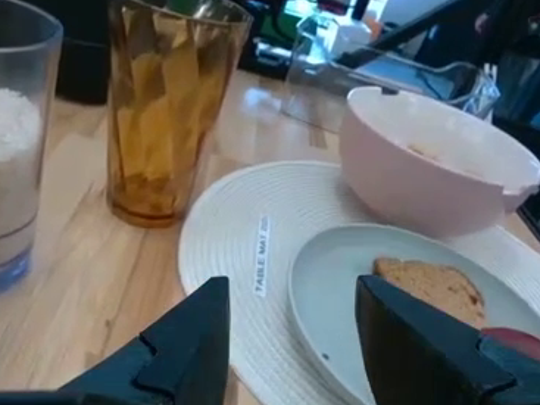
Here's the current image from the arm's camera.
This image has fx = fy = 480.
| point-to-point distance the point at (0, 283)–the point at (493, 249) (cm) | 42.8 |
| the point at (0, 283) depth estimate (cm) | 26.1 |
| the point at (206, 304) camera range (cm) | 8.7 |
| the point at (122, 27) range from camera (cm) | 27.4 |
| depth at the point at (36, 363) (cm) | 23.8 |
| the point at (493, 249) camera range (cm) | 47.3 |
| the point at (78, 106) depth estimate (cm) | 48.7 |
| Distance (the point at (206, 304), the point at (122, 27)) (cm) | 23.4 |
